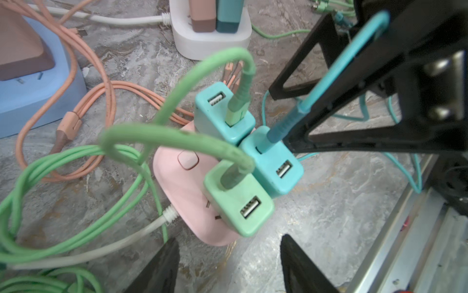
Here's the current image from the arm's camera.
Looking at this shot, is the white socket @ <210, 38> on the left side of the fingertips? Yes
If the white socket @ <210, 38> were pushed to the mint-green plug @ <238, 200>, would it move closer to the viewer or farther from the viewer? Closer
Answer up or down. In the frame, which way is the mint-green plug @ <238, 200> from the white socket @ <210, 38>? Down
